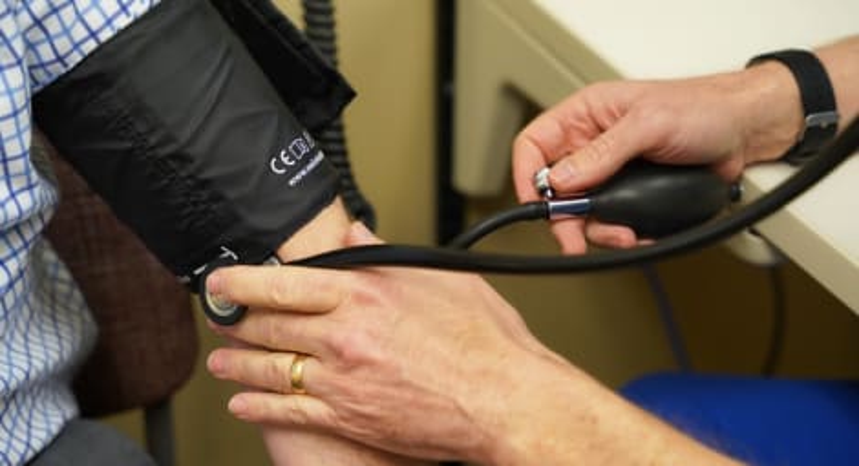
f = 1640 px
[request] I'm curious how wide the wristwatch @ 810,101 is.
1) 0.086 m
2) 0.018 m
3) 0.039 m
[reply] 2) 0.018 m
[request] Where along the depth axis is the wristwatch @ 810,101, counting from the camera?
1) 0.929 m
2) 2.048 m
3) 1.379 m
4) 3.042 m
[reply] 1) 0.929 m
